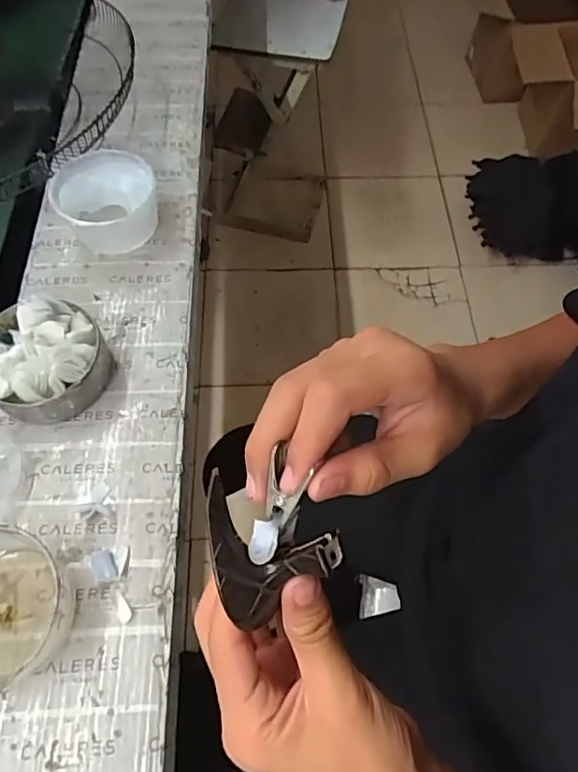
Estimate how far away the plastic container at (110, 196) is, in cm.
64.3
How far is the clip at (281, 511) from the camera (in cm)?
23.1
